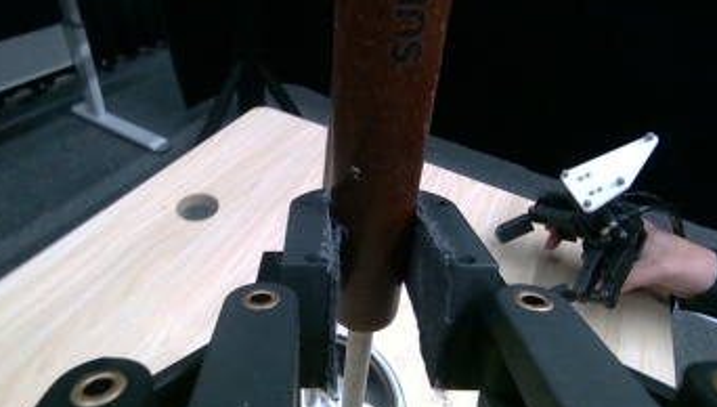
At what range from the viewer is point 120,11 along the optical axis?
83.29 inches

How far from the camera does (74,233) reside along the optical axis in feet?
1.547

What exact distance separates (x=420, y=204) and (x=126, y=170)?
1700 millimetres

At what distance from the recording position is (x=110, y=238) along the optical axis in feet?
1.552

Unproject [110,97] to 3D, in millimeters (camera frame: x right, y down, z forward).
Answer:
(-1093, -466, 1924)

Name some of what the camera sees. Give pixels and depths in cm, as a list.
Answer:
- dark red-brown wooden handle [390, 103]: 7.9 cm

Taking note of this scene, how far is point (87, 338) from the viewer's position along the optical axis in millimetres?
385

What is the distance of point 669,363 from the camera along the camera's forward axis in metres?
0.448

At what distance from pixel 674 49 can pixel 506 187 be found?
0.913 m

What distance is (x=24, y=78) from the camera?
150.6 centimetres

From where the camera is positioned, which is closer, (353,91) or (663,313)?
(353,91)

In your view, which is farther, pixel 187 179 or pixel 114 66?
pixel 114 66

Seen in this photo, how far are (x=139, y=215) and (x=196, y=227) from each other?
69mm

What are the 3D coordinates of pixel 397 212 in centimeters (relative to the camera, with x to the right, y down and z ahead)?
(0.8, 0.2, 9.3)

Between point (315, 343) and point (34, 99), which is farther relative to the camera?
point (34, 99)

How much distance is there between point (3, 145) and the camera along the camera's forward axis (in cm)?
159.0

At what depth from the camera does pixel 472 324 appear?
80 millimetres

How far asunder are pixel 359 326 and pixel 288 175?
19.42 inches
